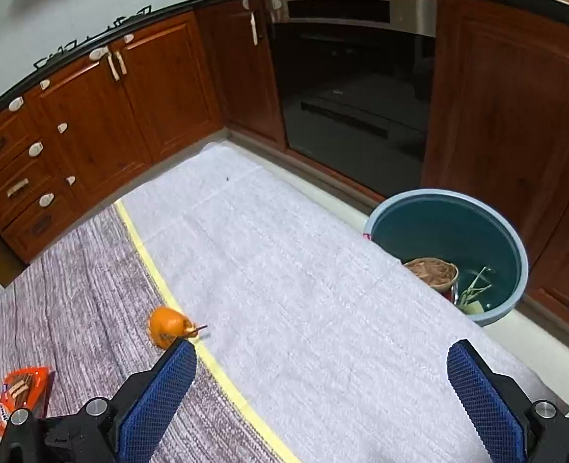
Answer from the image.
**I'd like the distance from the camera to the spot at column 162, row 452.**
7.8 inches

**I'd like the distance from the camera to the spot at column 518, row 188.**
20.9 inches

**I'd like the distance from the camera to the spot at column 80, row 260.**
15.5 inches

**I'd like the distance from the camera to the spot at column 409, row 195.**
17.6 inches

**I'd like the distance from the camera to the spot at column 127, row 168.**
52.9 inches

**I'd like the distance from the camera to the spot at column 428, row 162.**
28.1 inches

